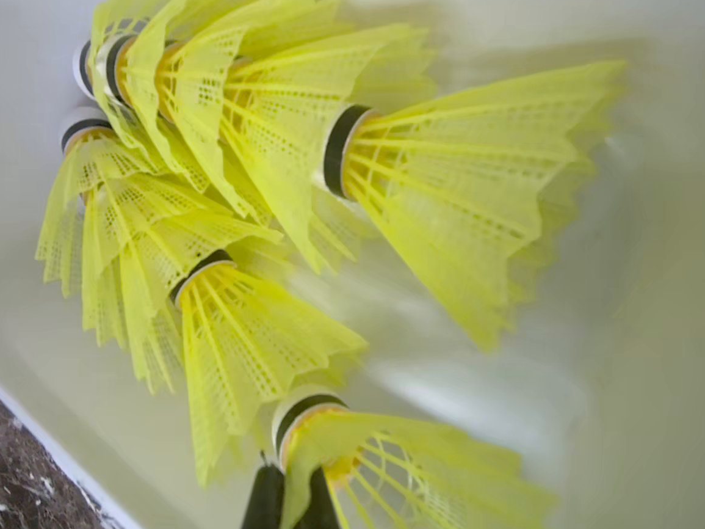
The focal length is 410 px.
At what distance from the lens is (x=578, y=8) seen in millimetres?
83

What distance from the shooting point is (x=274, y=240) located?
0.131 m

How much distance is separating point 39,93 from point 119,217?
87mm

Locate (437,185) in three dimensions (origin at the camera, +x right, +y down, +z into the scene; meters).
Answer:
(0.018, -0.016, 0.093)

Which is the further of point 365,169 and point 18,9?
point 18,9

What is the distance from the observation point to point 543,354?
136 millimetres

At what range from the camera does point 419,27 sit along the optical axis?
10.3cm

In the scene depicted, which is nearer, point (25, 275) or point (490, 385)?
point (490, 385)

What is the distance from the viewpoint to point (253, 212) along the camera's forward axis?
0.402 ft

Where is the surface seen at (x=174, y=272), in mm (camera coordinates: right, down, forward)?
(-54, 2, 117)

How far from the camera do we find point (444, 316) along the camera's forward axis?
144 millimetres

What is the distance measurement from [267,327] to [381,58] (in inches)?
2.90

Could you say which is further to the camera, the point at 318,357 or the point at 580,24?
the point at 318,357

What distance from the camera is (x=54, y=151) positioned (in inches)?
6.68

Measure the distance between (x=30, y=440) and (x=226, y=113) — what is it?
254mm

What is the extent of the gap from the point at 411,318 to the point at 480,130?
0.239ft

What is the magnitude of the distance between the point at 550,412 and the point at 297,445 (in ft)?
0.277

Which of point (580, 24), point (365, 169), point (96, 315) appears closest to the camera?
point (580, 24)

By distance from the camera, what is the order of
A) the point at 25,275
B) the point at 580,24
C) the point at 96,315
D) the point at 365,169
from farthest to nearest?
the point at 25,275
the point at 96,315
the point at 365,169
the point at 580,24

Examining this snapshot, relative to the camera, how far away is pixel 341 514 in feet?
0.335

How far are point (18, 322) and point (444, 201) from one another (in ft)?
0.565

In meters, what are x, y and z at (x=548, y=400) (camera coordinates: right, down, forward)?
(0.058, 0.038, 0.137)

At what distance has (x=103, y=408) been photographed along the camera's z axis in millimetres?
139
